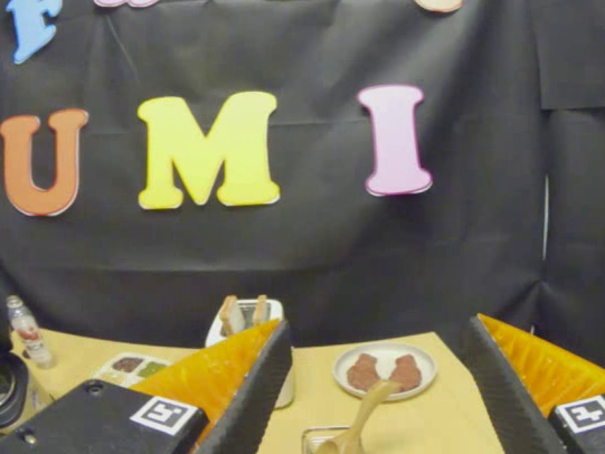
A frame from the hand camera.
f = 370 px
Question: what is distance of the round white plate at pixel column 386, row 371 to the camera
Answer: ~0.658 meters

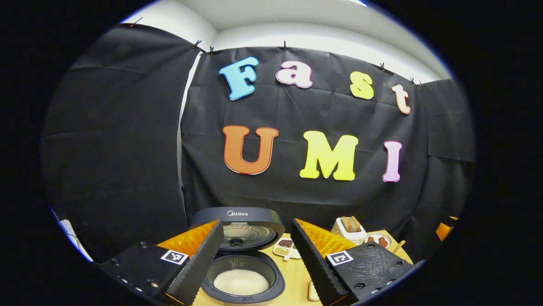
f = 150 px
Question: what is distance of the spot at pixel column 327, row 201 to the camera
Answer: ~0.732 meters

